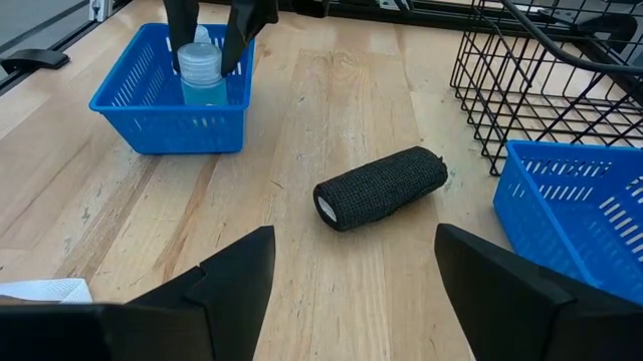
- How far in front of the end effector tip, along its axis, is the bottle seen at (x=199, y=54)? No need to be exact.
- 16 centimetres in the pointing direction.
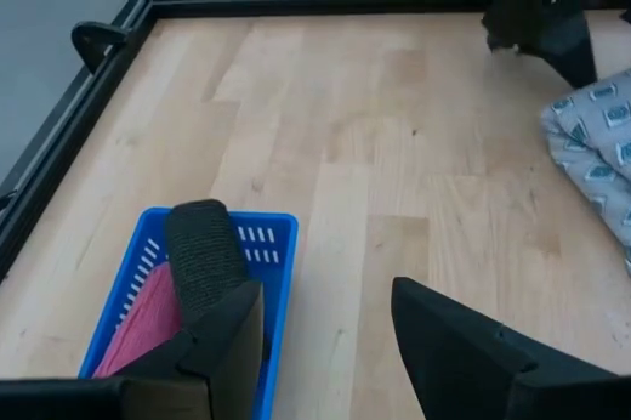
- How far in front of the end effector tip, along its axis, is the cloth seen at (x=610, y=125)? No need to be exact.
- 18 centimetres in the pointing direction.
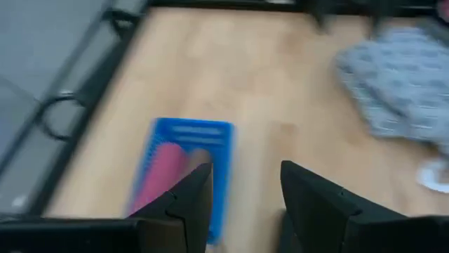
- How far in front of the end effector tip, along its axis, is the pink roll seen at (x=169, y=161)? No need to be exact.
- 16 centimetres in the pointing direction.
